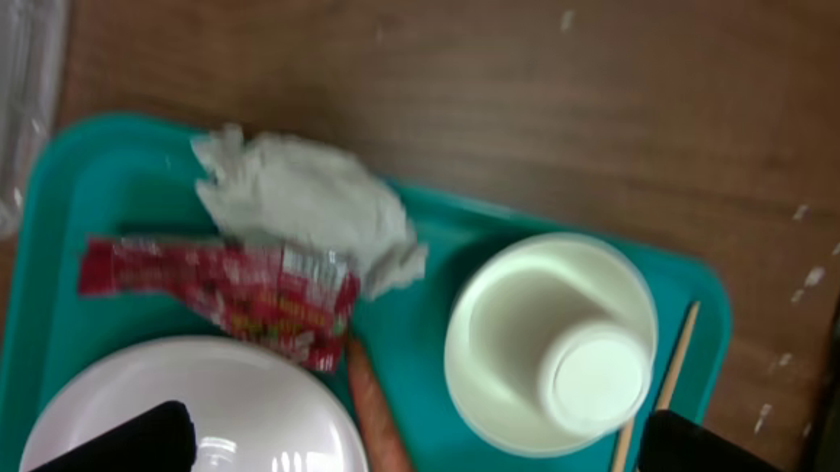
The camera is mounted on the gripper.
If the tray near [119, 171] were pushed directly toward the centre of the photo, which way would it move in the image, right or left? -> Right.
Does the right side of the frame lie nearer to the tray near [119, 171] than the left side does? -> No.
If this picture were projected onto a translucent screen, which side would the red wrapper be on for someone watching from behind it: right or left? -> Right.
